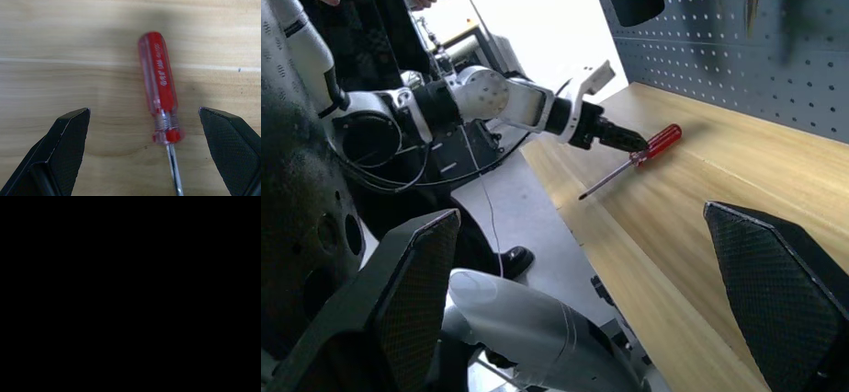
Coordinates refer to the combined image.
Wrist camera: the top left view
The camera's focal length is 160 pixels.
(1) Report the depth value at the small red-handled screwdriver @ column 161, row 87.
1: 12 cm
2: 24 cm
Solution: 1
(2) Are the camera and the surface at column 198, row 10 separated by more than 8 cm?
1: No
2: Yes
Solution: 2
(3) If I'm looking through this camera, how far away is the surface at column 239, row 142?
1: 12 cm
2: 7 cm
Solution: 2
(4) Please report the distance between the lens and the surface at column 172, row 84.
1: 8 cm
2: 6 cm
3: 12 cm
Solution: 3
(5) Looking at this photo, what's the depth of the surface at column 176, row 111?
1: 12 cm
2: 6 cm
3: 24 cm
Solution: 1
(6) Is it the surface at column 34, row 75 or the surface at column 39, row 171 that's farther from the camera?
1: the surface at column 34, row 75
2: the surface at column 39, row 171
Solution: 1
